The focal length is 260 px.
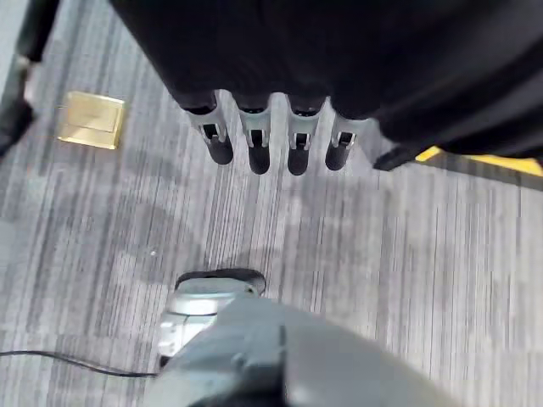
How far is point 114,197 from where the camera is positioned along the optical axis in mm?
564

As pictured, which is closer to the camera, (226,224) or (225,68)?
(225,68)

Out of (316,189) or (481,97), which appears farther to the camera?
(316,189)

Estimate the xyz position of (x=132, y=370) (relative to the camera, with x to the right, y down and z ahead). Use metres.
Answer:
(-0.300, 0.315, 0.550)

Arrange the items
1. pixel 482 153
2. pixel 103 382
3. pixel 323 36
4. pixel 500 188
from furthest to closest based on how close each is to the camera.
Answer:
1. pixel 500 188
2. pixel 103 382
3. pixel 482 153
4. pixel 323 36

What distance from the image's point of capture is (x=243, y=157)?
61.9 cm

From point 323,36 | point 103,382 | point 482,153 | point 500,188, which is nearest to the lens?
point 323,36

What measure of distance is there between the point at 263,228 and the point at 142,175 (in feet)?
0.944

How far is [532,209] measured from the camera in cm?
79.7

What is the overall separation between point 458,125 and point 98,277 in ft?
2.123

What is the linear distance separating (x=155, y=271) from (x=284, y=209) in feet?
1.035

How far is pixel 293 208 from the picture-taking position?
0.634 meters

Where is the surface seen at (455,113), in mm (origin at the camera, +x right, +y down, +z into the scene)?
(53, -31, 79)

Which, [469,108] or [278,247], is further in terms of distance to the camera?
[278,247]

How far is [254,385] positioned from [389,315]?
645 mm

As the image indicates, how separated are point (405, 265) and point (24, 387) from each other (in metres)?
0.879

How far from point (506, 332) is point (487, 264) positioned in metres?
0.196

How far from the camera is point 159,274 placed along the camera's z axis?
0.570m

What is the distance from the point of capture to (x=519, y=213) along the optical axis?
786mm

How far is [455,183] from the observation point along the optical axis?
0.744 m

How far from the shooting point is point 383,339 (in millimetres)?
658

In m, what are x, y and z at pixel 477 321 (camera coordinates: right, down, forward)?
(0.540, 0.281, 0.718)

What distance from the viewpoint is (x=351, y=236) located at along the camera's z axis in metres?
0.668
